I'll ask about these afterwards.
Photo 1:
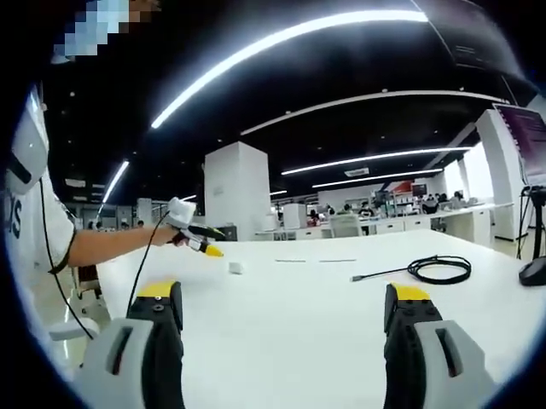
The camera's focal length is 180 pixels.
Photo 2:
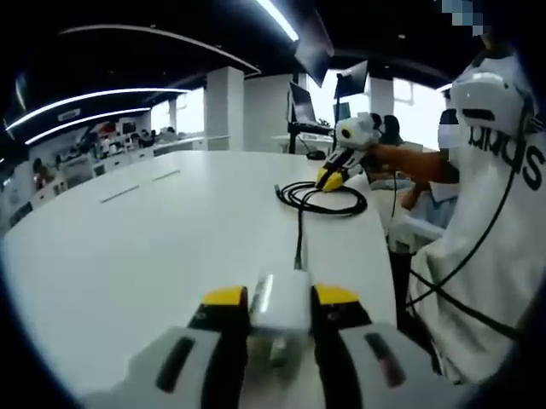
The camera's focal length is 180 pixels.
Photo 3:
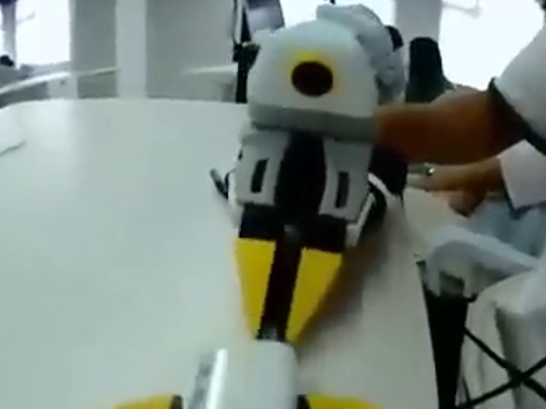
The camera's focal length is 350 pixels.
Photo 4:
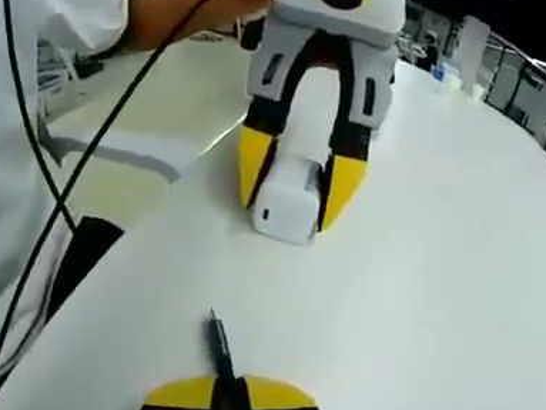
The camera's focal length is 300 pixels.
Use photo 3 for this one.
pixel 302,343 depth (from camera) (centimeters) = 16.9
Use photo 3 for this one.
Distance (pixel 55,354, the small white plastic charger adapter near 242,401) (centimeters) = 11.1
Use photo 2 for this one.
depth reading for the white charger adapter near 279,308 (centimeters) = 8.9
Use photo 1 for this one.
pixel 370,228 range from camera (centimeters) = 245.0
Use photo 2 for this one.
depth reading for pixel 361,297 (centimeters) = 12.8
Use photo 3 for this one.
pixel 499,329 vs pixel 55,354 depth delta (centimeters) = 12.6
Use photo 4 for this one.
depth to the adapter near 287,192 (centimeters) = 17.8
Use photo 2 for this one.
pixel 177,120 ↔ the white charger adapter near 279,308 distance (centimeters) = 677.2
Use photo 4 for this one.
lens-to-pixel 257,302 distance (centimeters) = 15.5
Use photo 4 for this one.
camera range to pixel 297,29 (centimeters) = 17.8
